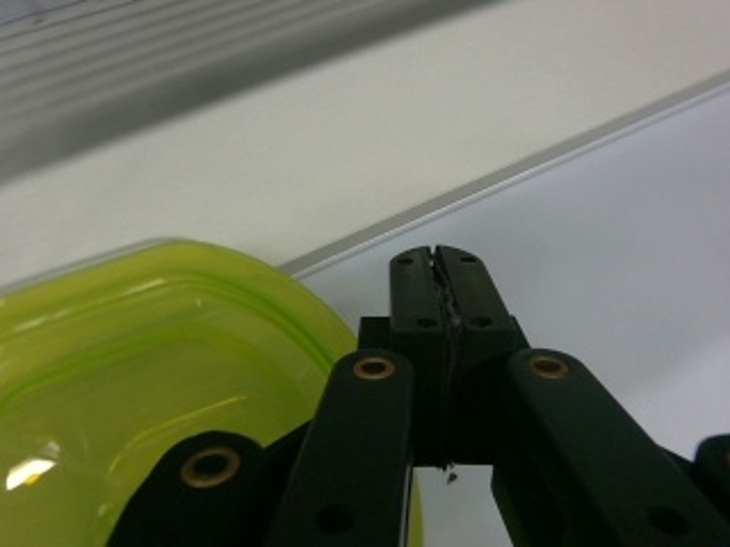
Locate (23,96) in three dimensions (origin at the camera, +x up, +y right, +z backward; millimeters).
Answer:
(67, -130, -191)

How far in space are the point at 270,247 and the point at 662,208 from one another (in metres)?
0.14

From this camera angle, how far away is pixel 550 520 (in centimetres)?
6.1

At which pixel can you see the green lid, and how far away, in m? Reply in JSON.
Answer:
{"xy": [74, 386], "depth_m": 0.132}

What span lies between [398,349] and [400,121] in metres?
0.12

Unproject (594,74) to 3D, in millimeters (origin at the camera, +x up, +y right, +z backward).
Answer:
(79, 91, -191)

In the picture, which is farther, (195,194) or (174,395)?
(195,194)

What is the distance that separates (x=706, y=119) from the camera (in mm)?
199

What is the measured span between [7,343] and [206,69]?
0.12 meters

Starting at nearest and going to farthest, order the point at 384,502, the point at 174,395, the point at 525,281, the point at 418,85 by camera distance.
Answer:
the point at 384,502
the point at 174,395
the point at 525,281
the point at 418,85

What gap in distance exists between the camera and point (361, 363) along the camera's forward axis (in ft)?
0.25

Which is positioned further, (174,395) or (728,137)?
(728,137)

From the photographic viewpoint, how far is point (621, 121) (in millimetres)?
185

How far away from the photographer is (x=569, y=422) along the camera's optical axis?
0.199 feet

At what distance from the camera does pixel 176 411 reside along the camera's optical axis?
0.427 ft

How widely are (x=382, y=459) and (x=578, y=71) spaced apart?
0.19 meters

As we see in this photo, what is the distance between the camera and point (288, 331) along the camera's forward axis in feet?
0.46

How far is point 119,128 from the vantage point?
0.603ft
